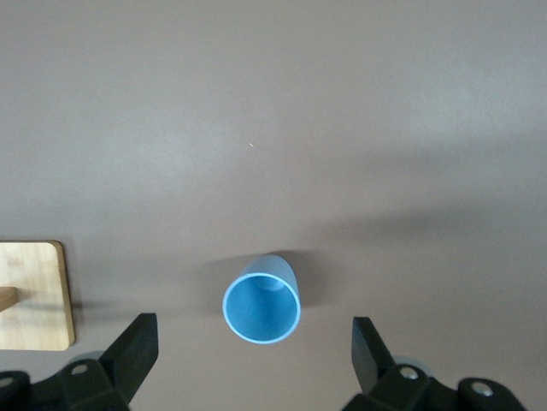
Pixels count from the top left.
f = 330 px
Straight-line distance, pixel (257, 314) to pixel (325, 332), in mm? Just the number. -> 116
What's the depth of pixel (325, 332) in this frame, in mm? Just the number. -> 453
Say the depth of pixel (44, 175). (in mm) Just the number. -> 441
